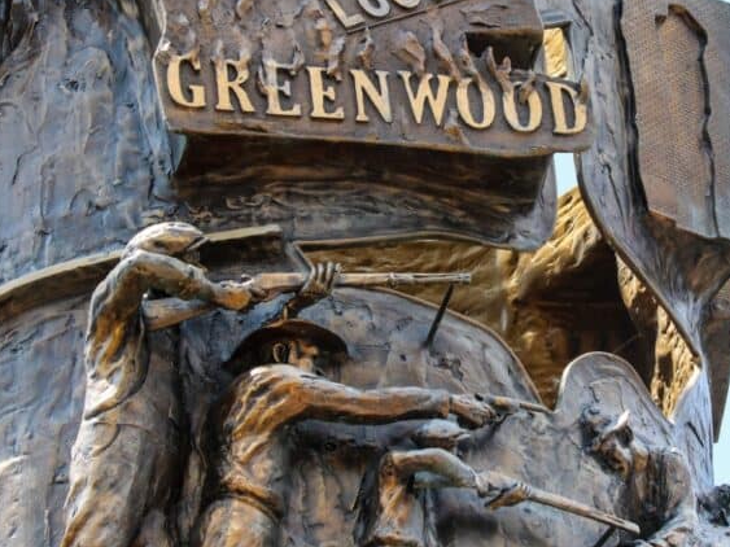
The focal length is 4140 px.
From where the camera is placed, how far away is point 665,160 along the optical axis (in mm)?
21537

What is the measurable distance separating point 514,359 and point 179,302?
1.95 m

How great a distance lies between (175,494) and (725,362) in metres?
4.48

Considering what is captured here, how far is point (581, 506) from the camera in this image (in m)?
19.6

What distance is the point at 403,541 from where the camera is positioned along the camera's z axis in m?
18.9

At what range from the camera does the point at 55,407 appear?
19483 mm

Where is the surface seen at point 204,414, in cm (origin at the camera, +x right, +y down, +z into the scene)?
(-75, 65, 1922)

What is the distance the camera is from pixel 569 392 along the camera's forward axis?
798 inches

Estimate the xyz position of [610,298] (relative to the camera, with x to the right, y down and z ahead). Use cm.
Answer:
(132, 14, 2233)

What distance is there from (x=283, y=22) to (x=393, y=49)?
56 centimetres

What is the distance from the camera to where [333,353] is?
19.6 meters

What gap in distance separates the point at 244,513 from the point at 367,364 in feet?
4.07

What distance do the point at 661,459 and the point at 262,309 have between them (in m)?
2.17

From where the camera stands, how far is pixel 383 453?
19.3 m

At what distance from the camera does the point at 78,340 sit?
64.4 feet

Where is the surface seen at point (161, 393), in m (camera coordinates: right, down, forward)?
(-0.94, 0.55, 19.09)

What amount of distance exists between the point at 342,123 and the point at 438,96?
1.68ft

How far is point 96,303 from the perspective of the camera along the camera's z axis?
19.1 m
